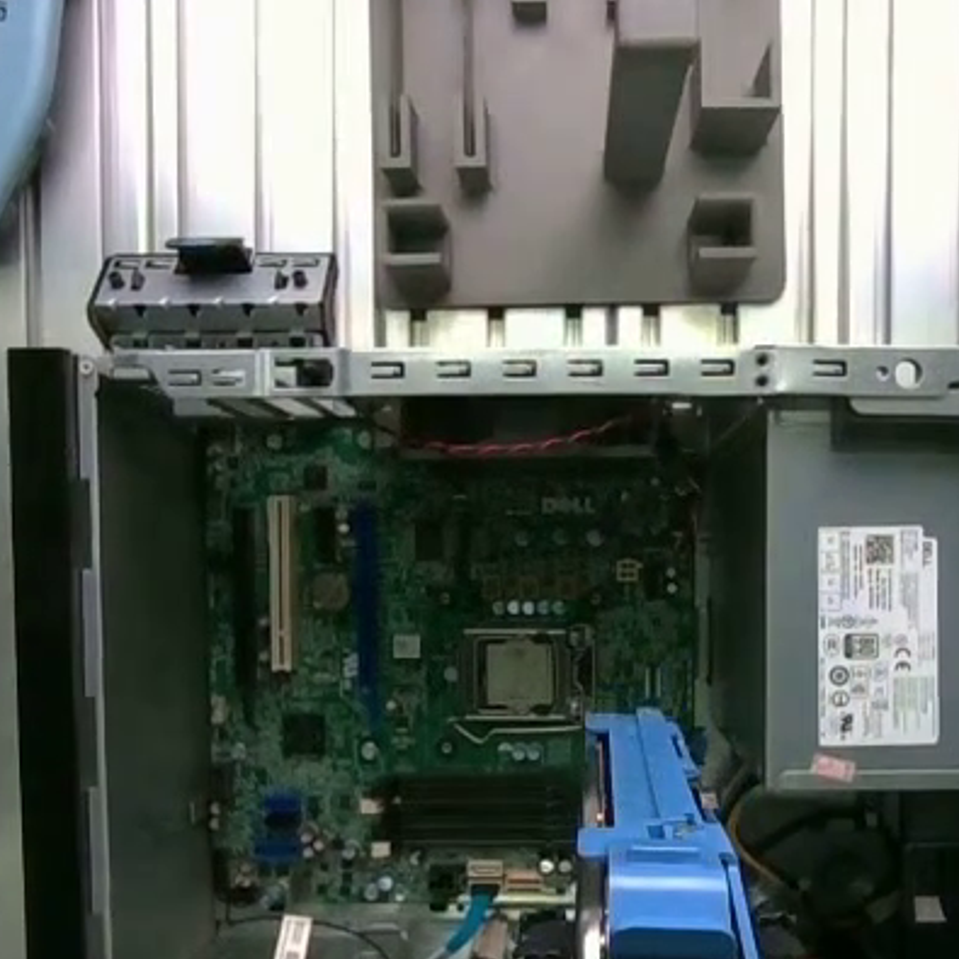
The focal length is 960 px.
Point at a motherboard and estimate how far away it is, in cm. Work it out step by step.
Pixel: (426, 615)
Opposite edges: (212, 664), (695, 664)
Size in the image = 695 - 212 = 483 px
True size ~ 24.3 cm
Depth = focal length * true size / size in the image = 960 * 24.3 / 483 = 48.3 cm
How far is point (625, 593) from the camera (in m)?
0.481
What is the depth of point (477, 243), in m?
0.481
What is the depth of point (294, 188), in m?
0.487
